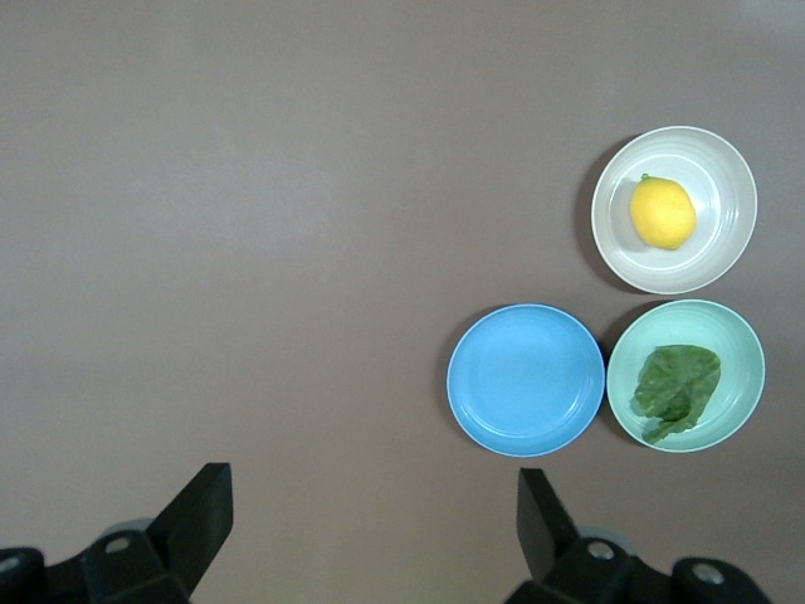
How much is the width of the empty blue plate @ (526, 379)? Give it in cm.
20 centimeters
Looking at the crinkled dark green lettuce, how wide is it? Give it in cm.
9 centimeters
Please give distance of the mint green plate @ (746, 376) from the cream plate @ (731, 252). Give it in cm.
16 centimeters
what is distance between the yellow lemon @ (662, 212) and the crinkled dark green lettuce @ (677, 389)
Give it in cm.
23 centimeters
